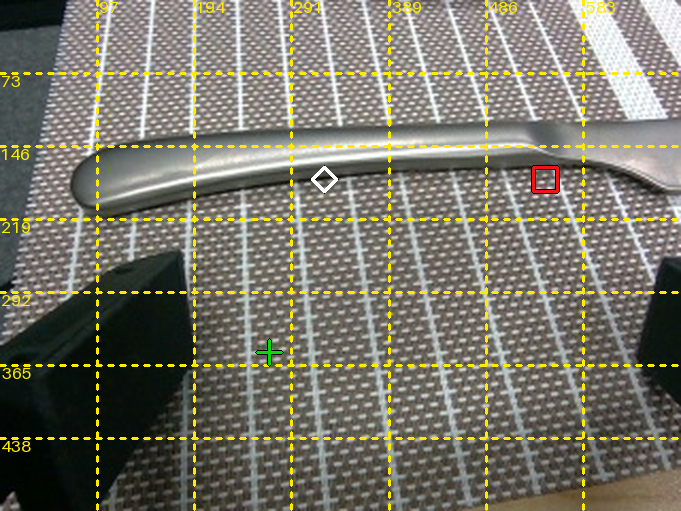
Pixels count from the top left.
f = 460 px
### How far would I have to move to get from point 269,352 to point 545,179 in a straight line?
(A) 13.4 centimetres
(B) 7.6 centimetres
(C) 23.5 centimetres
B

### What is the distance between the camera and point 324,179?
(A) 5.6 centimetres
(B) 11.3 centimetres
B

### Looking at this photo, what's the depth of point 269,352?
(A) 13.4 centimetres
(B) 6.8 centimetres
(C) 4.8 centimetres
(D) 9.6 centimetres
D

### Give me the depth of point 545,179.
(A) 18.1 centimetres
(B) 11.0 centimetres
B

